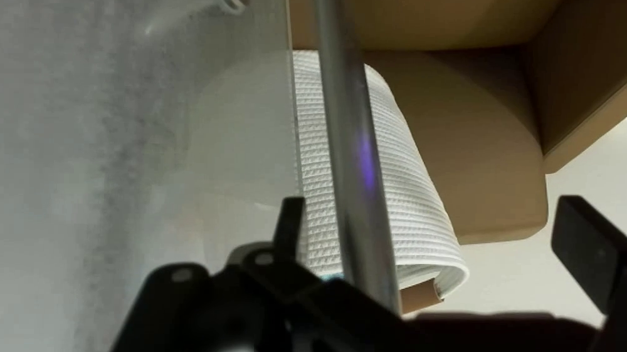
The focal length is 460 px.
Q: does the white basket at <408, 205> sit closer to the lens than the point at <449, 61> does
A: yes
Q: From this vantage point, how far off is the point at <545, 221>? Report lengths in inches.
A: It's roughly 39.1 in from the lens.
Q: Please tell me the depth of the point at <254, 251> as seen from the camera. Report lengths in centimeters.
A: Its depth is about 11.8 cm.
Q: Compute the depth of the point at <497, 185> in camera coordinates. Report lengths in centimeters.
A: 99.0 cm from the camera.
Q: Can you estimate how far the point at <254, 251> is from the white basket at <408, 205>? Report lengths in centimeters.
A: Around 46.9 cm.
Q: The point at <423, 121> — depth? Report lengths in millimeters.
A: Looks like 1013 mm.
